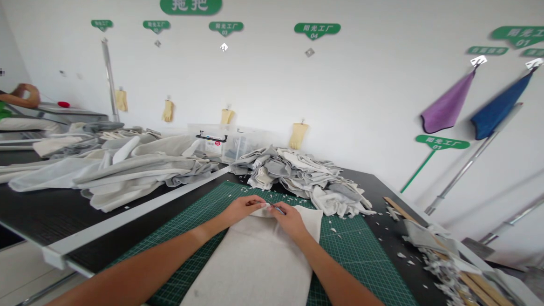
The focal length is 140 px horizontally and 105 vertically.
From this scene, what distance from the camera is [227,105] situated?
145.9 cm

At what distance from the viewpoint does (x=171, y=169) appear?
0.540 m

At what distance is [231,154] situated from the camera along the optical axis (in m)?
1.020

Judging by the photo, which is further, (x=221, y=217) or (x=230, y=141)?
(x=230, y=141)

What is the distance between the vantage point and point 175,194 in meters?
0.534

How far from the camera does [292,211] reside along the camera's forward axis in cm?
41.1

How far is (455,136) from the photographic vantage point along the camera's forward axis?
1056 millimetres

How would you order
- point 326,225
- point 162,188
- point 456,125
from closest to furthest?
point 326,225
point 162,188
point 456,125

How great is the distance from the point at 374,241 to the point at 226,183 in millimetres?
607

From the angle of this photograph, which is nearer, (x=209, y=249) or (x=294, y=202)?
(x=209, y=249)

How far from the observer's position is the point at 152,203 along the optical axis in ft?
1.545

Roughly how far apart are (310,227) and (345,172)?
35.74 inches

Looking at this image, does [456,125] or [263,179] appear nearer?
[263,179]

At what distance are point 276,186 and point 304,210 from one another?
21.5 cm

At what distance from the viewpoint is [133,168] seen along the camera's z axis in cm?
51.4

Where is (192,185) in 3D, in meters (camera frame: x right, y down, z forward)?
(-0.338, 0.184, 0.608)

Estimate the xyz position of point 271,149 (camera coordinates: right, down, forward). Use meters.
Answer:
(-0.002, -0.024, 0.777)

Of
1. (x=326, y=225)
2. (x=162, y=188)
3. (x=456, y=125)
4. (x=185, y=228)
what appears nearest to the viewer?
(x=185, y=228)

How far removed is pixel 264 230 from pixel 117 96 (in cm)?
295.3

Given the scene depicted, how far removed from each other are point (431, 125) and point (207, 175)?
1.576 meters

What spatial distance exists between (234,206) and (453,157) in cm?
168.3

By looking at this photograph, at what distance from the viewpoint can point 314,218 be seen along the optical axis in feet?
1.597

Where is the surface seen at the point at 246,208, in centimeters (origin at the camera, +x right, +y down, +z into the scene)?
(-7.1, 20.9, 40.2)
